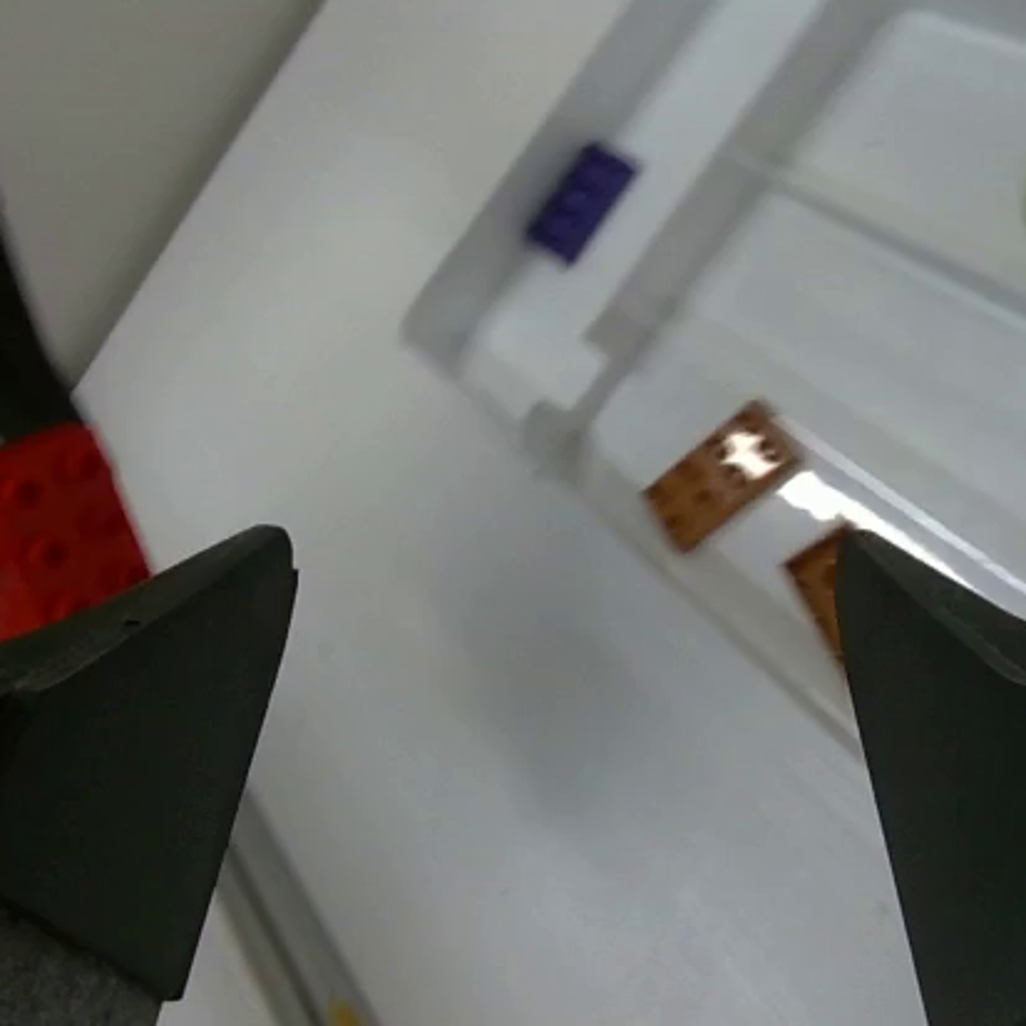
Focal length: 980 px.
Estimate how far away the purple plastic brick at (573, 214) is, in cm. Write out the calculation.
Physical span ~ 5.8 cm
Edges: (550, 249), (613, 154)
Span in the image = sqrt((613 - 550)**2 + (249 - 154)**2) = 114 px
Depth = focal length * physical span / span in the image = 980 * 5.8 / 114 = 49.9 cm
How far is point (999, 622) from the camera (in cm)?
10.3
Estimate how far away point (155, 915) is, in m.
0.10
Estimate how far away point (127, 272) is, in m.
0.76
